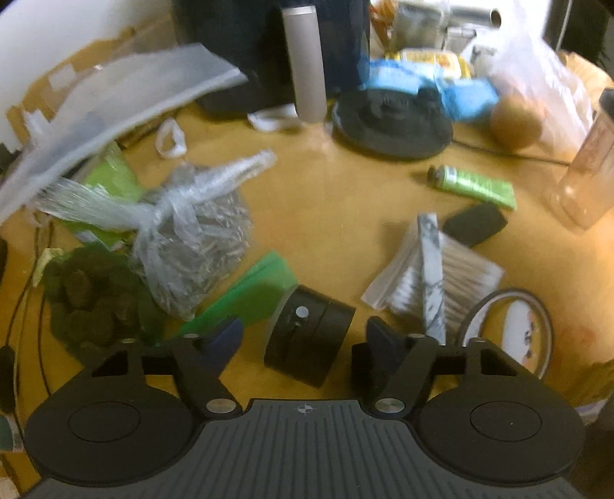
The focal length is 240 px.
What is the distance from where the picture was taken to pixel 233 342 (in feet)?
0.357

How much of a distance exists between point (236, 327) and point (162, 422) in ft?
0.232

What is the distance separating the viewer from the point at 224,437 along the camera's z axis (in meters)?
0.042

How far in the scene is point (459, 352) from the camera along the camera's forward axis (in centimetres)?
7.6

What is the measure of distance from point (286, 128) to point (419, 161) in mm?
127

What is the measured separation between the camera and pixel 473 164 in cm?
18.3

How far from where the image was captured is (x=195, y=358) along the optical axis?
76mm

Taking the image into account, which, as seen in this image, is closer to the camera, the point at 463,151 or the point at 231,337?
the point at 231,337

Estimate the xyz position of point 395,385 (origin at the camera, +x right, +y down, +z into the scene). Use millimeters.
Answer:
(27, 40, 62)

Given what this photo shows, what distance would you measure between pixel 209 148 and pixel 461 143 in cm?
25.6

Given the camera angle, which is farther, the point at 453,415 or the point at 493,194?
the point at 493,194

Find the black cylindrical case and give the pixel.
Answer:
(309, 336)

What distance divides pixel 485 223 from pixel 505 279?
0.047 meters

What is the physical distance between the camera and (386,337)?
0.097 metres

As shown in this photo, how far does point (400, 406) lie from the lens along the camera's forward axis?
53 millimetres

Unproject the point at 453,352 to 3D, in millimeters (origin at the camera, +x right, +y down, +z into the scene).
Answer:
(58, 38, 76)

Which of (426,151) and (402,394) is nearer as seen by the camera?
(402,394)

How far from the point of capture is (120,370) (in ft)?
0.206
